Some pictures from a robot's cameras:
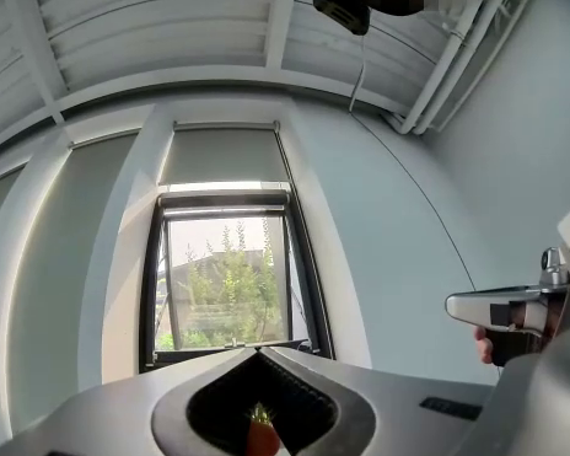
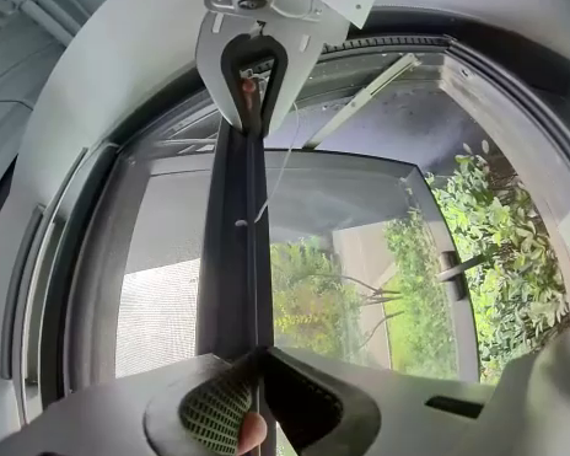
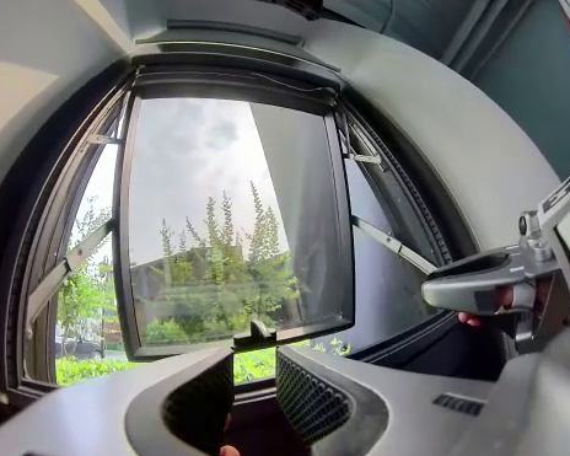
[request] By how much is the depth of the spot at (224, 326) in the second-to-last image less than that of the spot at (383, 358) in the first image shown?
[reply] 34.9cm
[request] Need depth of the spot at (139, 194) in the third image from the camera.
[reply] About 40.0cm
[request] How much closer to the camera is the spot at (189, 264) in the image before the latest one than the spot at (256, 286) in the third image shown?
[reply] 18.2cm
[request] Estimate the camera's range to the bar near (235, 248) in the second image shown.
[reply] About 12.3cm
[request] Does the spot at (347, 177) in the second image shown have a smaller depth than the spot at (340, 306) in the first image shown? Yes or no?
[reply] Yes
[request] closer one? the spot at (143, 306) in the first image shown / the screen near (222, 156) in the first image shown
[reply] The spot at (143, 306) in the first image shown
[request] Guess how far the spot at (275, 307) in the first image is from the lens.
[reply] About 101.0cm
